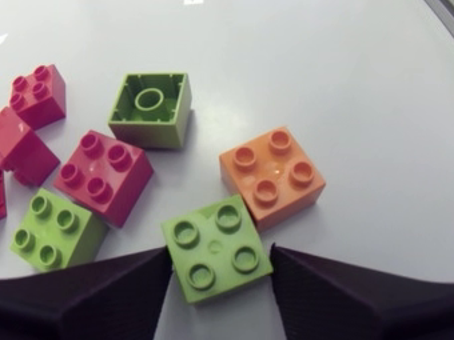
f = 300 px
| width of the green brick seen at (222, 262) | 1.3 in. |
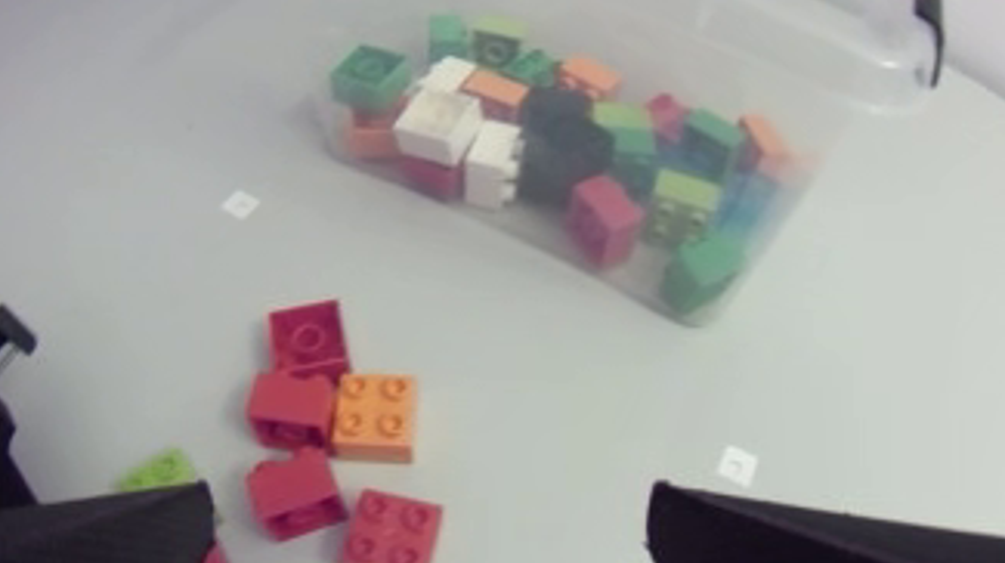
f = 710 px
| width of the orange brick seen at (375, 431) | 1.3 in. |
